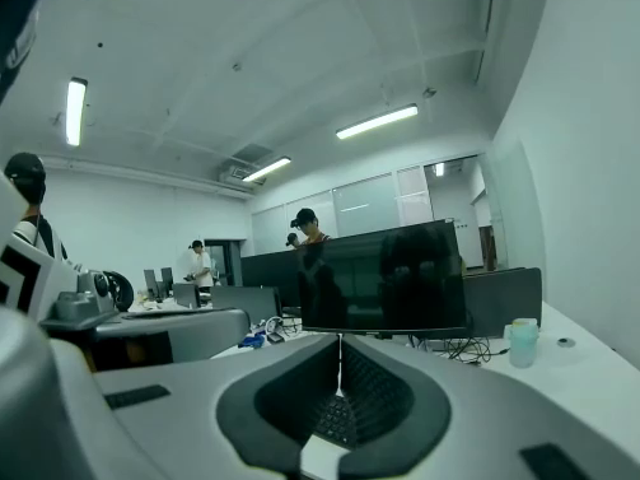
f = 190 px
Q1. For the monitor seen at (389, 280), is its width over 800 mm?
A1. No

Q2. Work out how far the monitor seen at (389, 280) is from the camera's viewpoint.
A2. About 0.632 m

